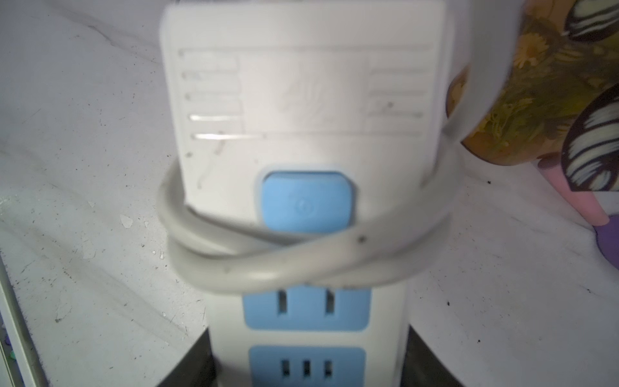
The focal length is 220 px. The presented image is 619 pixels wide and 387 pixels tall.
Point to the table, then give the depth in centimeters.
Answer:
(84, 168), 26.2 centimeters

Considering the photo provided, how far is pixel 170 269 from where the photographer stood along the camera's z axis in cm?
24.5

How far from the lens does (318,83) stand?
0.047 metres

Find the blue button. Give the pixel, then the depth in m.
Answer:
[305,200], 0.052 m

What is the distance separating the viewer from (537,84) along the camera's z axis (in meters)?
0.197

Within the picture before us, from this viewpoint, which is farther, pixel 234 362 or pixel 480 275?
pixel 480 275

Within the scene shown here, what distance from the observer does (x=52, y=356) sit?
22.4cm

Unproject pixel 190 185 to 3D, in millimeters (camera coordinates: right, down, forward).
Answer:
(-28, -1, 53)

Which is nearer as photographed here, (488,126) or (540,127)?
(540,127)

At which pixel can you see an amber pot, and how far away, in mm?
(523, 110), 217 mm

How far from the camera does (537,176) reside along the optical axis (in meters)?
0.289

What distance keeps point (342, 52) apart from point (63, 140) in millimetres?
381

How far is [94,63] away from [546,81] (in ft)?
1.667

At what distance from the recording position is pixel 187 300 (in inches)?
9.44

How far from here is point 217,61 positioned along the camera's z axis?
0.046 meters

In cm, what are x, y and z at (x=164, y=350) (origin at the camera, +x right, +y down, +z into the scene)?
(-14.9, 16.0, 22.9)

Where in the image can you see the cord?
(268, 262)

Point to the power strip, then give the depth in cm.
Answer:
(302, 100), 4.8 cm

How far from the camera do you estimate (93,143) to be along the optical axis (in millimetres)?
269

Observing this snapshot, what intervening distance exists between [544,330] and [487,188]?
162mm

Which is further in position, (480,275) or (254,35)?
(480,275)

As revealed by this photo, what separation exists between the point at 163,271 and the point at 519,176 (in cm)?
45.7
